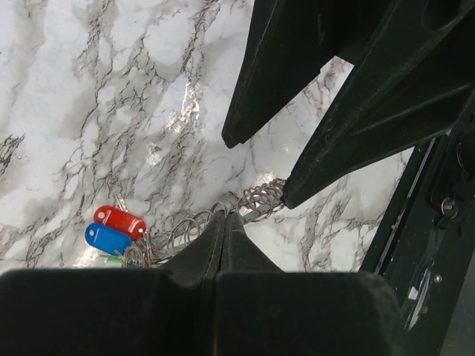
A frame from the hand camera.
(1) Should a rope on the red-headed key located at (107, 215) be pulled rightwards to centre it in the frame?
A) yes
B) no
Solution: A
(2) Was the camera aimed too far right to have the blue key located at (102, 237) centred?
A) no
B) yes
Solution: B
